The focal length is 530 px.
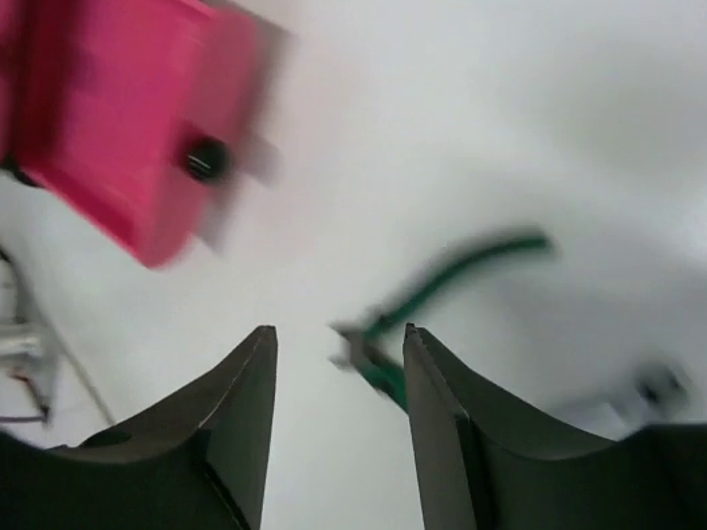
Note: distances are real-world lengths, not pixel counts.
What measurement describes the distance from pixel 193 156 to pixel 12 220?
1.797 feet

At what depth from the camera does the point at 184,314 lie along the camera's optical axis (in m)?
0.451

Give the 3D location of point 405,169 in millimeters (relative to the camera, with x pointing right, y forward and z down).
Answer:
(29, 296, -53)

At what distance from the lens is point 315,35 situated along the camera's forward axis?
0.334 metres

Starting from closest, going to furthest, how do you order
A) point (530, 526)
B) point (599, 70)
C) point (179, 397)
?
point (530, 526), point (179, 397), point (599, 70)

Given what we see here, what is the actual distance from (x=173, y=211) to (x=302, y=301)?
105mm

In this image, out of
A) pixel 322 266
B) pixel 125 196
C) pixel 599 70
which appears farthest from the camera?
pixel 125 196

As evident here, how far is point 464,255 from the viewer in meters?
0.274

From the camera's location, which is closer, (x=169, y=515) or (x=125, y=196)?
(x=169, y=515)

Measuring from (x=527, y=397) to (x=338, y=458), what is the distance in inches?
5.53

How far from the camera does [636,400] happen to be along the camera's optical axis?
22.3 centimetres

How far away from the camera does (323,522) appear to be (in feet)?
1.161

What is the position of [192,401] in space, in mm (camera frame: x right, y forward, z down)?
(-28, 92, 24)

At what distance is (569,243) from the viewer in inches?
9.44

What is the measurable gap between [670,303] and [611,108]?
0.086 m

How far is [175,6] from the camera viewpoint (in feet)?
1.112

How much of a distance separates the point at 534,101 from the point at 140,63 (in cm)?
26.7

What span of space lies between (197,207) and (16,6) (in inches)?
6.82

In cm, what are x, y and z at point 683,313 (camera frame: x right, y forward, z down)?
(13.3, 21.2, 1.9)

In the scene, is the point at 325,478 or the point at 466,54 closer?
the point at 466,54

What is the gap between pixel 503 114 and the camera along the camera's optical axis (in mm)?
257

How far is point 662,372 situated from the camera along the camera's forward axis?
8.53 inches
